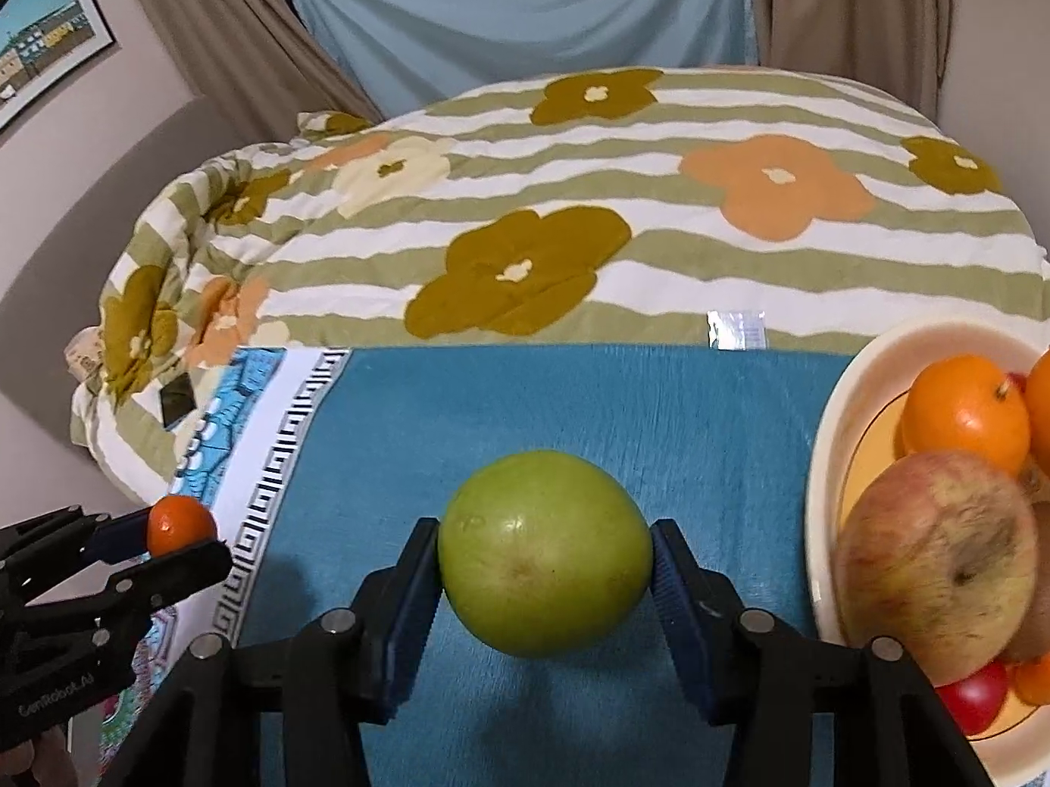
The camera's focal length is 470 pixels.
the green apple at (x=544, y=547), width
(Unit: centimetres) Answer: 4.8 cm
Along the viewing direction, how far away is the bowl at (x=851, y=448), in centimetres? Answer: 15.3 cm
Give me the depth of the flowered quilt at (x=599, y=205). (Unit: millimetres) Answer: 580 mm
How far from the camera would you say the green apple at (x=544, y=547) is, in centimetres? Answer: 9.2 cm
